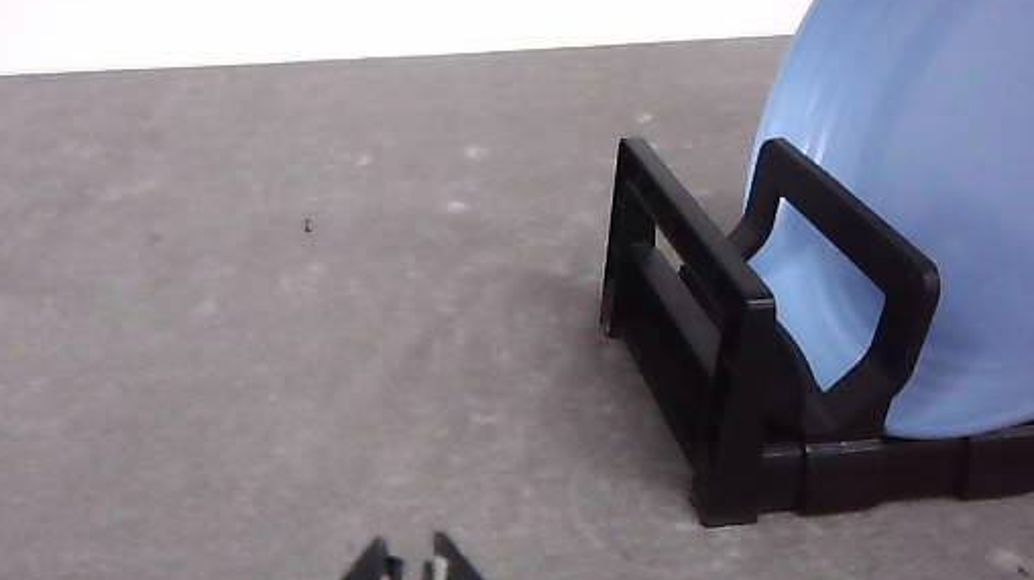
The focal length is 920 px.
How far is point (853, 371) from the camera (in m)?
0.277
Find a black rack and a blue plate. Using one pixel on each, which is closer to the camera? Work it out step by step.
Black rack: pixel (770, 440), depth ≈ 28.1 cm
Blue plate: pixel (904, 84), depth ≈ 33.2 cm
Comparison: 28.1 < 33.2
Closer to the camera: black rack
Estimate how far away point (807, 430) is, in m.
0.277
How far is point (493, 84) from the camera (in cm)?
63.2
